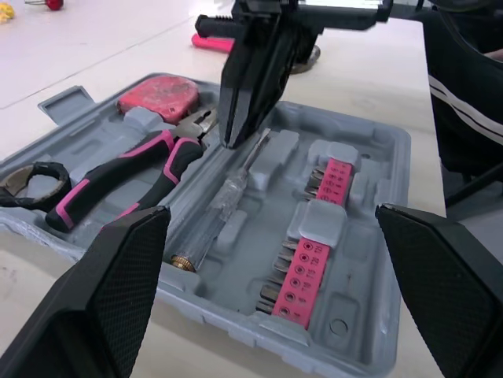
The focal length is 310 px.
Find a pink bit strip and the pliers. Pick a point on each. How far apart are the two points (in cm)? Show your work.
Pink bit strip: pixel (294, 306), depth ~ 13.9 cm
Pliers: pixel (178, 145), depth ~ 22.4 cm
Offset in the image plane ~ 11.1 cm
Depth offset = 22.4 - 13.9 = 8.5 cm
Total distance = sqrt(offset in the image plane**2 + depth offset**2) = sqrt(11.1**2 + 8.5**2) = 14.0 cm
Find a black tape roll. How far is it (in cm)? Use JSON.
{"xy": [14, 183], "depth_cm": 20.2}
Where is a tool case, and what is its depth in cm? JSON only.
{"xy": [348, 340], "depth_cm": 13.6}
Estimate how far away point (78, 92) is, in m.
0.261
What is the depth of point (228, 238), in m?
0.174
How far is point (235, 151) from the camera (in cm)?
21.9
